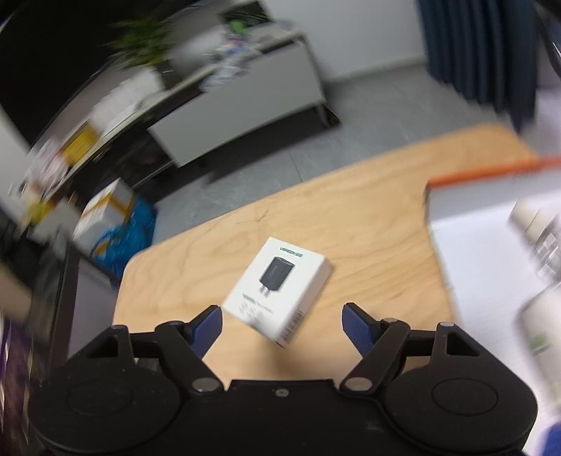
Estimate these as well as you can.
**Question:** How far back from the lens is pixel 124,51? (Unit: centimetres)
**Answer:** 67.4 centimetres.

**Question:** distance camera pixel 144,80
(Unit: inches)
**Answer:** 37.7 inches.

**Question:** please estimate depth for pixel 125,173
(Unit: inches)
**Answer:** 39.8 inches.

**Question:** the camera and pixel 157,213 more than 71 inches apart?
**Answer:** No.

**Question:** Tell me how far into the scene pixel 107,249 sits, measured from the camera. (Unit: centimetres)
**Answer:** 86.2 centimetres.

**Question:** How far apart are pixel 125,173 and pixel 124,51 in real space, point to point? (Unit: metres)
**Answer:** 0.565 metres.

